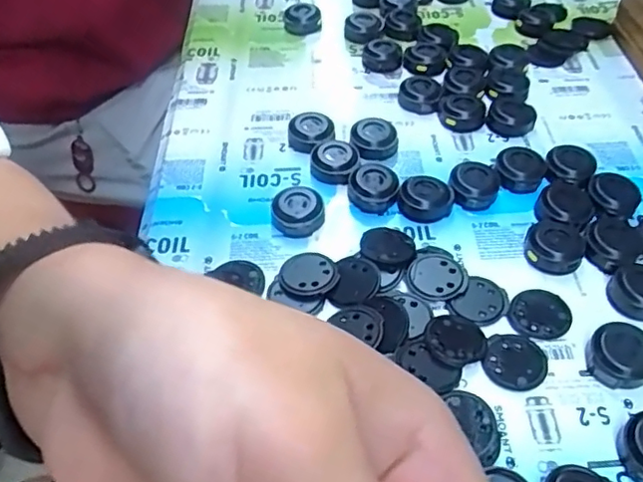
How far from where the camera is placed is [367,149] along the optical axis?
366mm

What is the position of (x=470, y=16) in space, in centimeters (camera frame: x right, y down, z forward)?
(12.6, -19.0, 48.6)

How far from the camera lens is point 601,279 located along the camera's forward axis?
0.987 ft

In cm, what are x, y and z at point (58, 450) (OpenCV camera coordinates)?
(-5.1, 4.1, 11.9)

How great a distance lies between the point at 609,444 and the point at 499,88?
9.81 inches

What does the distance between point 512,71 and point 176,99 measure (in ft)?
0.788

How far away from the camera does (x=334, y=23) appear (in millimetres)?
480

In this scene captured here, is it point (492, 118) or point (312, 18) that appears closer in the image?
point (492, 118)

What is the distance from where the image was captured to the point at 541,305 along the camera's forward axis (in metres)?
0.287

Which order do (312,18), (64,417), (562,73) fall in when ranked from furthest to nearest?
(312,18) > (562,73) > (64,417)

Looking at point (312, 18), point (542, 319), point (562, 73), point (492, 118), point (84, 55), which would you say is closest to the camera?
point (542, 319)

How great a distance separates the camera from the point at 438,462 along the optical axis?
0.102 metres

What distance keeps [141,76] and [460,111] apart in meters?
0.411

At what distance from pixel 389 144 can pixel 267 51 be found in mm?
154

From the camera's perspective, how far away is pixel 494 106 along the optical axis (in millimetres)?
384

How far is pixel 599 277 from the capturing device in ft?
0.992

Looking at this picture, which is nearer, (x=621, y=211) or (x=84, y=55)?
(x=621, y=211)

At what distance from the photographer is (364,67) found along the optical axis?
44.1 centimetres

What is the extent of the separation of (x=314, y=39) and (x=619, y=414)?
35.5cm

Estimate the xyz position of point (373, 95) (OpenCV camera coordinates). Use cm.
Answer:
(3.8, -10.5, 42.0)

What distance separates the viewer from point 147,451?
0.098 m

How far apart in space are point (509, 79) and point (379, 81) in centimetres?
9.3

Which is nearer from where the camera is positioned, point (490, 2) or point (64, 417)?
point (64, 417)
